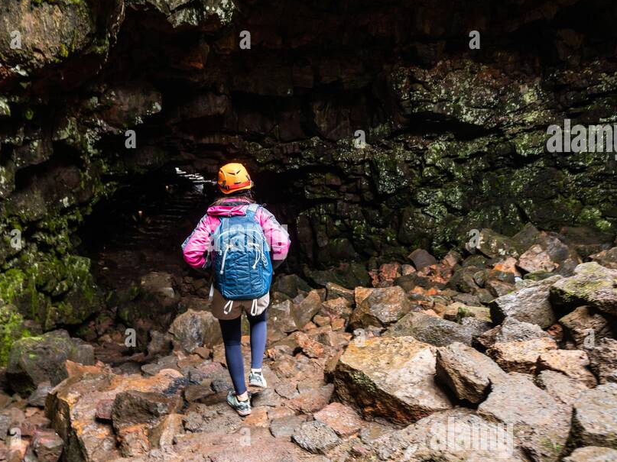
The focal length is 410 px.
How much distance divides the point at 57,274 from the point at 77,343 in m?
2.37

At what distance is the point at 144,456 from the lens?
3.12 m

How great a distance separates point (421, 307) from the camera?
7059mm

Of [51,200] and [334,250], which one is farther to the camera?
[334,250]

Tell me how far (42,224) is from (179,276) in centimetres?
517

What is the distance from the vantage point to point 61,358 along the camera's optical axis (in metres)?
4.56

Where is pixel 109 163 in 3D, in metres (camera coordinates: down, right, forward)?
(-1.52, -4.56, 9.04)

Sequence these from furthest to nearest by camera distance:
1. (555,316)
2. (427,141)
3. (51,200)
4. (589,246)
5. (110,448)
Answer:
(427,141) > (589,246) > (51,200) > (555,316) > (110,448)

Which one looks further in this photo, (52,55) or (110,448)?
(52,55)

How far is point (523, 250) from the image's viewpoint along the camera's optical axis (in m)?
9.48

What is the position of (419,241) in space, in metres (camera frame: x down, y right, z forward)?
(0.33, 2.62, 10.70)

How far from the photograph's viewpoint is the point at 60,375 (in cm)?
444

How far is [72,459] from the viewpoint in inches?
123

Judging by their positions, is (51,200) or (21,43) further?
(51,200)

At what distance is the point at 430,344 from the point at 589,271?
1.65 metres

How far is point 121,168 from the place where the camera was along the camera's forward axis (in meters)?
9.39

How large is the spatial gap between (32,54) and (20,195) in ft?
8.19

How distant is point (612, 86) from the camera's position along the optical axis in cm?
1039

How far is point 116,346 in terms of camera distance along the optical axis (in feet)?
23.9

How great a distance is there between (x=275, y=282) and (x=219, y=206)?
22.7 feet

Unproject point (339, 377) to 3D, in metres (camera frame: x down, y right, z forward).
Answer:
(1.36, 0.26, 3.75)

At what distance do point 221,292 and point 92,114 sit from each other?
6120 millimetres

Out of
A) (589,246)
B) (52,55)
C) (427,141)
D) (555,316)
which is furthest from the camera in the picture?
(427,141)
